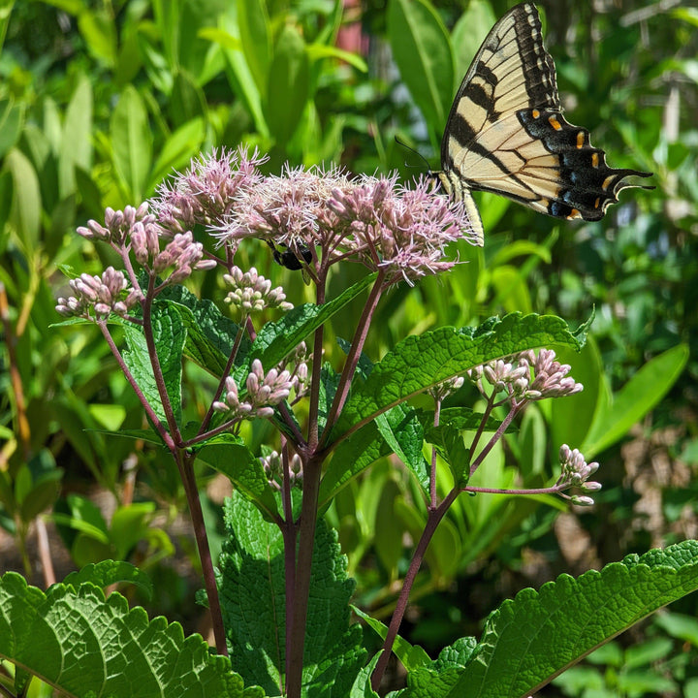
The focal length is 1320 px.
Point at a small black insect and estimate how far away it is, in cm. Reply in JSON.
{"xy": [291, 256], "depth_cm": 36.5}
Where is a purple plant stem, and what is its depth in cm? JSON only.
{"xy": [408, 585], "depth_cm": 34.5}
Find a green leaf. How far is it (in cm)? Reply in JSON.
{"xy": [445, 362], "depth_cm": 32.8}
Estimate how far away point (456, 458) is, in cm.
35.2
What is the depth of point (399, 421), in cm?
35.0
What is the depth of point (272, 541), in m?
0.383
